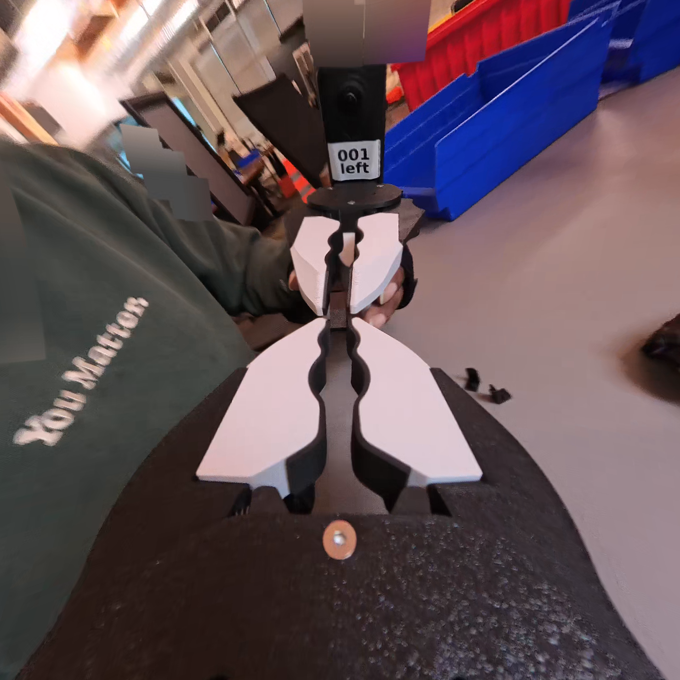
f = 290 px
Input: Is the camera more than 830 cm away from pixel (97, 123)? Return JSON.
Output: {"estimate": false}
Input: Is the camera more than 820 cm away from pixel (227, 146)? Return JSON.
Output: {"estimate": false}
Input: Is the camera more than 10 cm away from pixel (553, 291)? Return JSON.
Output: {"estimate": true}
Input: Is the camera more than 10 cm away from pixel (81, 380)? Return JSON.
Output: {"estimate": true}
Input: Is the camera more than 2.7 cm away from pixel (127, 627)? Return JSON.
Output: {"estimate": true}
